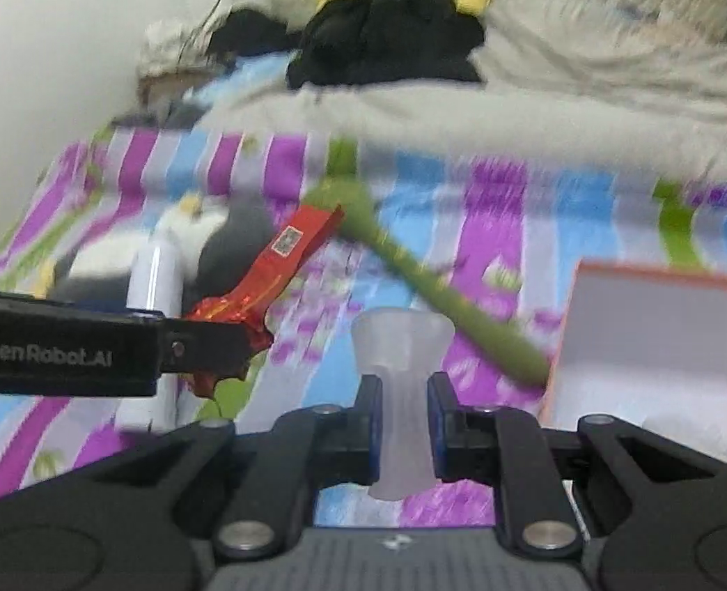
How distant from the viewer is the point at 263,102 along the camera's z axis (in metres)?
0.890

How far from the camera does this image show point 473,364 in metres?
0.481

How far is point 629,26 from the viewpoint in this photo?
950mm

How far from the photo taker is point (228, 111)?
0.941m

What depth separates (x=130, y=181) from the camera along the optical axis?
87.6 centimetres

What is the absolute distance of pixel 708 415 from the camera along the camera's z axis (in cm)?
37.4

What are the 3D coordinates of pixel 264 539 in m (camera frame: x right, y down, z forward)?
(-0.014, 0.033, 0.063)

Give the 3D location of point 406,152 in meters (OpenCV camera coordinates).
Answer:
(0.061, -0.206, 0.724)

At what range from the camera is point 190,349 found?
0.246 m

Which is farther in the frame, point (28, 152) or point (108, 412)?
point (28, 152)

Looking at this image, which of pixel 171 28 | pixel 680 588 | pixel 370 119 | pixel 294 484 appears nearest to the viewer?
pixel 680 588

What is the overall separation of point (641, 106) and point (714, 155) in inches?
8.32

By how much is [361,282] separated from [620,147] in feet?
1.322

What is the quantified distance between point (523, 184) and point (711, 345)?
351 millimetres

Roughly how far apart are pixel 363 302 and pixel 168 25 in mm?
1718

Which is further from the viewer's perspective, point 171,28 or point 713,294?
point 171,28

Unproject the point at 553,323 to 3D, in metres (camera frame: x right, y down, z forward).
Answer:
(0.190, 0.029, 0.495)

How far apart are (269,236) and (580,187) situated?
15.92 inches

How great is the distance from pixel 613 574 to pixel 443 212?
25.47 inches

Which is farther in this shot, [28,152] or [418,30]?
[28,152]

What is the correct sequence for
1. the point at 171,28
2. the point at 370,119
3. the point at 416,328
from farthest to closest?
1. the point at 171,28
2. the point at 370,119
3. the point at 416,328

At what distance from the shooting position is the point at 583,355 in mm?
448

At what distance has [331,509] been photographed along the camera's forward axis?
0.378m
